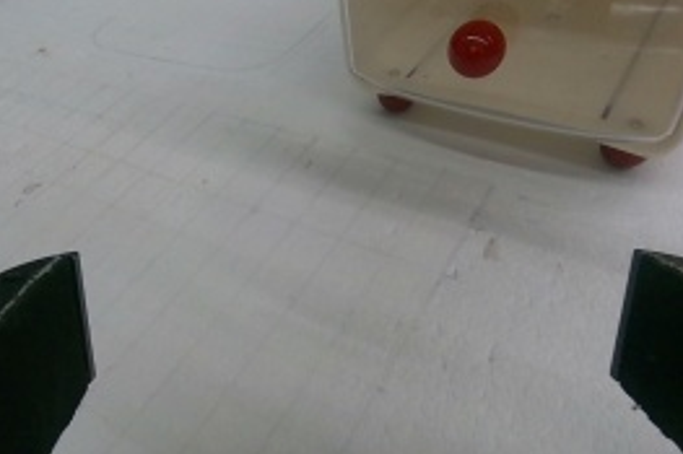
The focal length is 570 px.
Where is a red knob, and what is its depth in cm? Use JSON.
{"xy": [476, 47], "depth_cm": 16.9}
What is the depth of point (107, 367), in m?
0.180
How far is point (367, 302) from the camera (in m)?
0.181
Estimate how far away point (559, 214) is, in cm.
19.3
